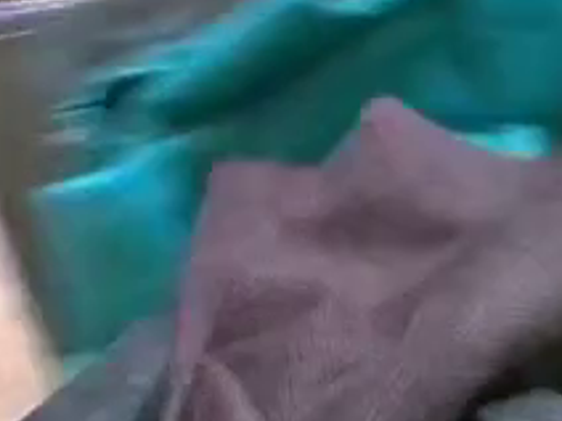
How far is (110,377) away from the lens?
8.4 centimetres

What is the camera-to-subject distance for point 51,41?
0.230m

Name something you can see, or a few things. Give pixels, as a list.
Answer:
- dark towel [406,284]

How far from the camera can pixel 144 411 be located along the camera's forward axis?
0.078 metres

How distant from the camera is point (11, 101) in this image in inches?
9.43
